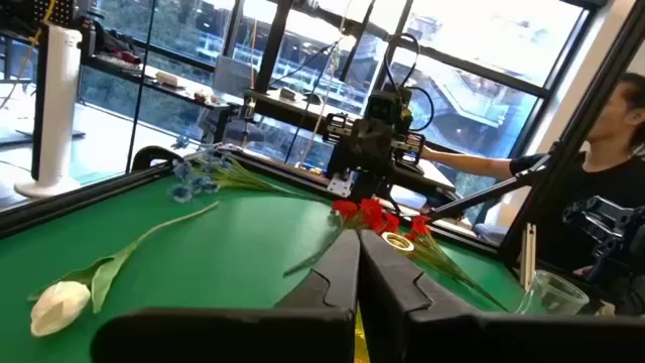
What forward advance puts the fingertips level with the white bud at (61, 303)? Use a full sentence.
Counting only the direction the gripper points, the white bud at (61, 303) is ahead of the jaw tips by 101 mm.
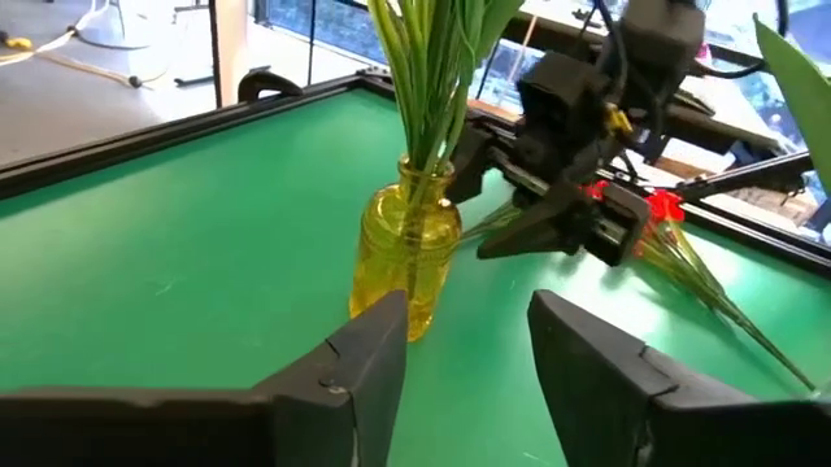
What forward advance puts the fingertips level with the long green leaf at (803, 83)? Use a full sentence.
Counting only the direction the gripper points, the long green leaf at (803, 83) is ahead of the jaw tips by 74 mm.
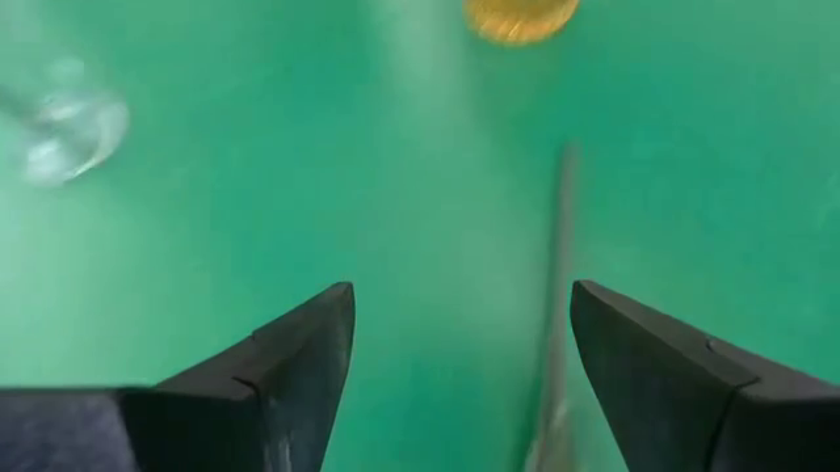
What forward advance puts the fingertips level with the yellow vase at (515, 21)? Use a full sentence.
Counting only the direction the gripper points, the yellow vase at (515, 21) is ahead of the jaw tips by 145 mm.
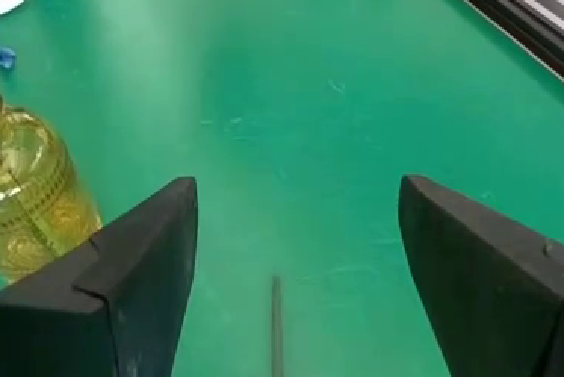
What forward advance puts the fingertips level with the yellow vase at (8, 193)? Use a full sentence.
Counting only the direction the gripper points, the yellow vase at (8, 193) is ahead of the jaw tips by 97 mm.
